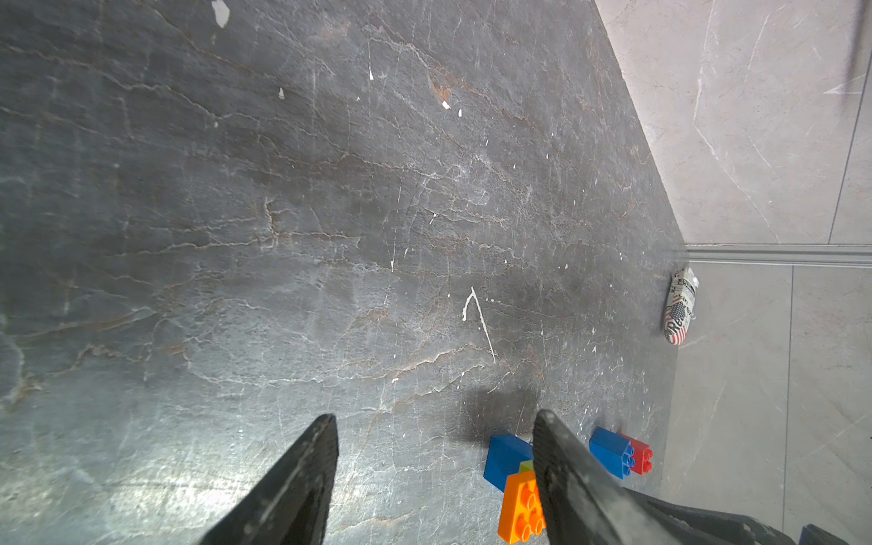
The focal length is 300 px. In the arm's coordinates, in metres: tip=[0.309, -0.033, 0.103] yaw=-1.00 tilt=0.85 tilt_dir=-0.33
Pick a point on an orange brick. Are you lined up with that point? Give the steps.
Orange brick: at (521, 507)
Spot straight below the gripper: (324, 365)
Offset right in the picture: about 0.099 m
Offset up in the picture: about -0.088 m
Picture right, in the arm's axes = (cos(yaw), sin(yaw)) = (cos(-1.00), sin(-1.00)) = (0.540, -0.841)
Picture up, in the arm's axes = (-sin(yaw), cos(yaw)) = (0.841, 0.540)
Move = offset right * picture right + offset up * picture up = 0.099 * (0.540, -0.841) + (-0.088) * (0.841, 0.540) = (-0.021, -0.131) m
New position = tip + move = (0.309, -0.033) + (-0.021, -0.131) = (0.288, -0.164) m
Distance to move = sqrt((-0.021)^2 + (-0.131)^2) = 0.133 m
Lined up (within 0.02 m)? 0.133 >= 0.02, so no
